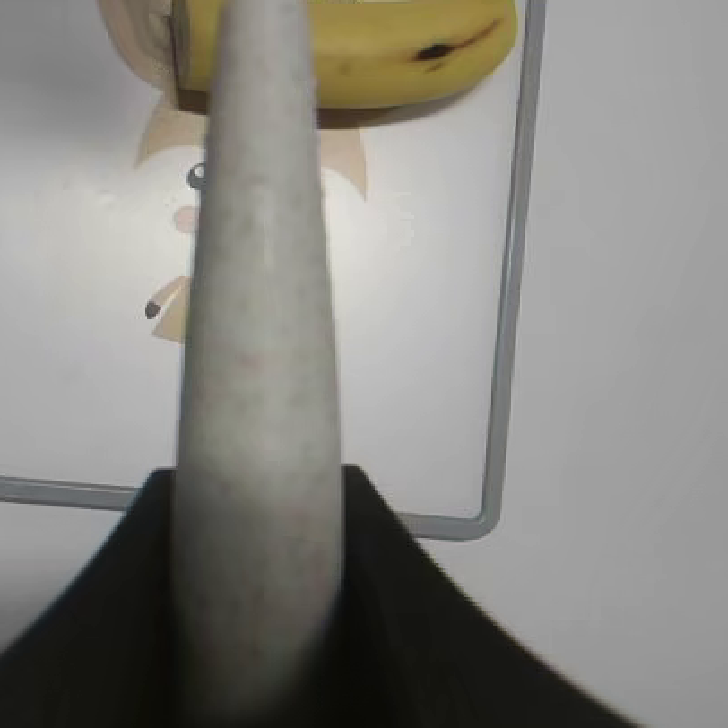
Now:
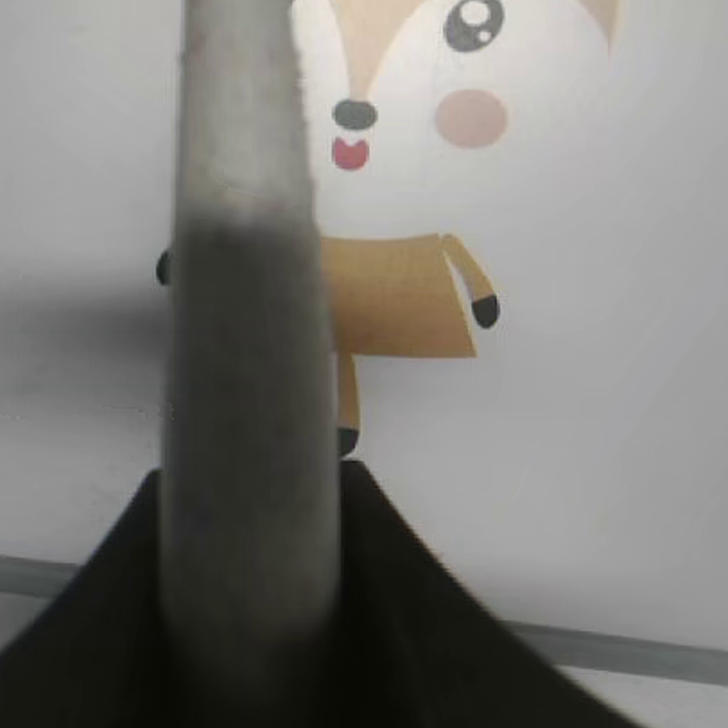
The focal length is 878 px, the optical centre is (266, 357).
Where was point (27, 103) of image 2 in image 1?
[79, 226]
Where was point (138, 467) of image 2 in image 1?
[134, 422]
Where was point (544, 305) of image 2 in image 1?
[347, 328]
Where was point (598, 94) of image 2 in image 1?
[363, 225]
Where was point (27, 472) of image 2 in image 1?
[69, 428]
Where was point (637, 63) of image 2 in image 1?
[379, 212]
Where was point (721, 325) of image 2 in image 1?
[433, 337]
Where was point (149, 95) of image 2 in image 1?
[144, 223]
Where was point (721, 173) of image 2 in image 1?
[424, 263]
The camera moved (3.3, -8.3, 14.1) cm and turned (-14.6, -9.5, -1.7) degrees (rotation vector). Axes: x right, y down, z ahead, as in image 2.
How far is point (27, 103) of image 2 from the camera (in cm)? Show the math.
Same point in image 1: (79, 226)
Lens distortion: small
Corrected for the turn = (79, 226) rotated by (14.6, 9.5, 1.7) degrees = (227, -16)
Parallax in x = 227 − 27 = 200 px
Pixels from centre = 227 − 266 = -39 px
Depth = (focal length × move right − pixels from centre × move ahead) / parallax = (878 × 3.3 − (-39) × 14.1) / 200 = (2897.4 − (-549.9)) / 200 = 3447.3 / 200 = 17.2 cm
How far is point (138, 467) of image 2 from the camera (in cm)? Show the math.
Same point in image 1: (134, 422)
Lens distortion: small
Corrected for the turn = (134, 422) rotated by (14.6, 9.5, 1.7) degrees = (282, 195)
Parallax in y = 195 − 467 = -272 px
Pixels from centre = 195 − 357 = -162 px
Depth = (focal length × move down − pixels from centre × move ahead) / parallax = (878 × (-8.3) − (-162) × 14.1) / (-272) = (-7287.4 − (-2284.2)) / (-272) = -5003.2 / (-272) = 18.4 cm
